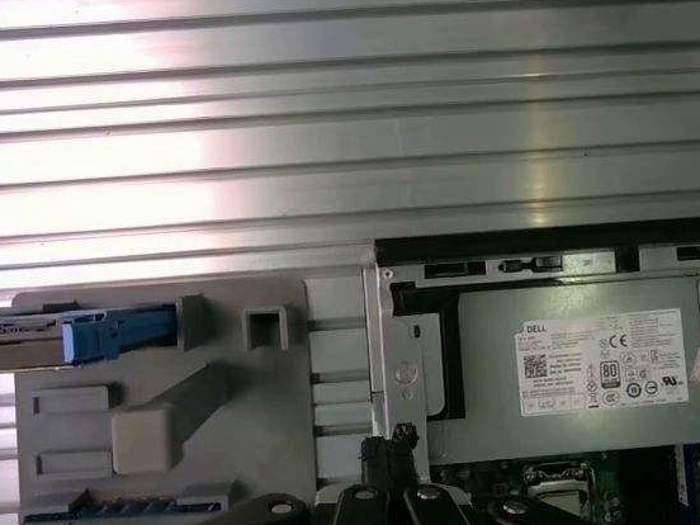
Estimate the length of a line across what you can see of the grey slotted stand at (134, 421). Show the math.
Physical span ≈ 21.5 cm
Edge pixels: (18, 428), (310, 411)
Span in pixels = √((310 − 18)² + (428 − 411)²) = 292 px
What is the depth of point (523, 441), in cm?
22.4
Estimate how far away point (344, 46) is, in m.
0.39
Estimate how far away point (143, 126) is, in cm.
38.2
